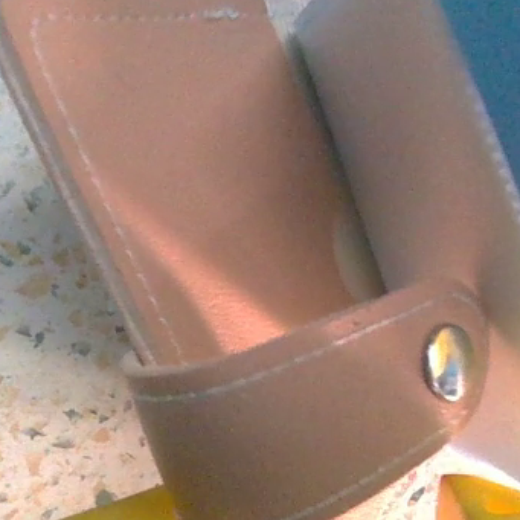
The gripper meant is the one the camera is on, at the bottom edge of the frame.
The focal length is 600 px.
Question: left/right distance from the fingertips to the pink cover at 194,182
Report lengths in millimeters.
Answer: left by 19

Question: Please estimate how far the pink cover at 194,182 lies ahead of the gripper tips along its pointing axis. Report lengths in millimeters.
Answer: 8

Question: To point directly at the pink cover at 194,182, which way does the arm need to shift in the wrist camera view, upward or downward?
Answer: up

